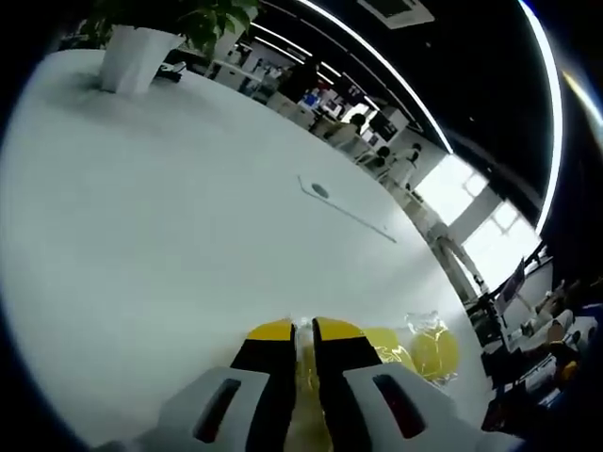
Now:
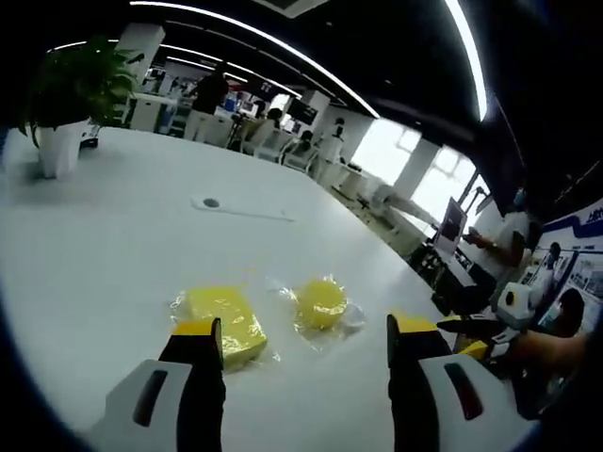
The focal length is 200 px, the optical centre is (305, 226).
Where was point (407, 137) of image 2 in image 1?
[474, 181]
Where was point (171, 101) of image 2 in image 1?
[254, 78]
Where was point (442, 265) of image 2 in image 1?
[493, 323]
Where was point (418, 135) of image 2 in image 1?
[485, 181]
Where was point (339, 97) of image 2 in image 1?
[418, 122]
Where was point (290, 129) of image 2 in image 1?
[367, 140]
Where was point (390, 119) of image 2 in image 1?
[463, 158]
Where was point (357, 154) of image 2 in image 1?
[422, 185]
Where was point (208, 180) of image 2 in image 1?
[311, 163]
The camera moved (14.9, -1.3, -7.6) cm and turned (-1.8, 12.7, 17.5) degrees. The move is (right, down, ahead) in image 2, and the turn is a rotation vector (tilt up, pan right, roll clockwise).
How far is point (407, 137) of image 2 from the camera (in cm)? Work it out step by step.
In image 1: (474, 181)
Lens distortion: too large to triangulate
Depth ≈ 448.8 cm
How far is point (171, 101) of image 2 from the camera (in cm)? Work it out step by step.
In image 1: (254, 78)
Lens distortion: too large to triangulate
Depth ≈ 199.0 cm
